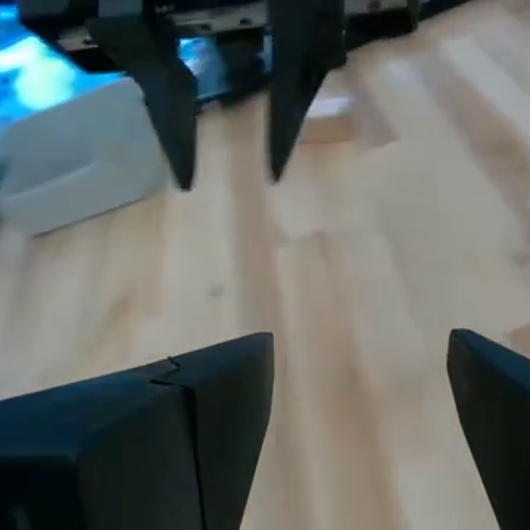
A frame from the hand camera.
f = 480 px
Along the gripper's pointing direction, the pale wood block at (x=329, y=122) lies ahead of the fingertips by fifteen inches.
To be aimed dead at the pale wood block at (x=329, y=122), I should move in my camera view up.
